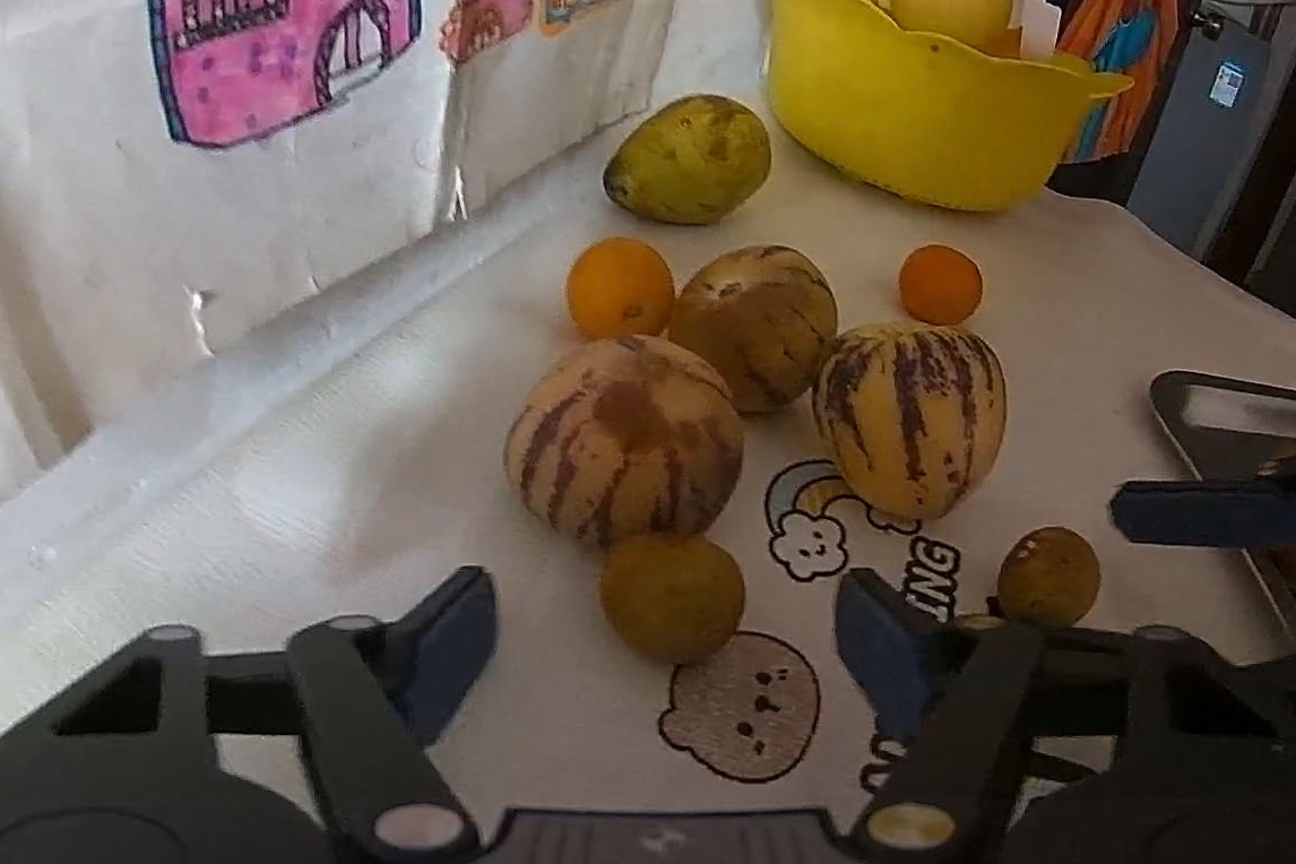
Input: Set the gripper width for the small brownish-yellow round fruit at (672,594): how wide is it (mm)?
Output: about 29 millimeters
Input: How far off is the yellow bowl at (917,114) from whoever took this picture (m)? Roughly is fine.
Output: about 0.37 meters
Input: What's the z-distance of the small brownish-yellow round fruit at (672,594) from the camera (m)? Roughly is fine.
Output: about 0.16 meters
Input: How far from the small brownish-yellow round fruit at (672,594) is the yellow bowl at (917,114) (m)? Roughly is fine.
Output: about 0.29 meters
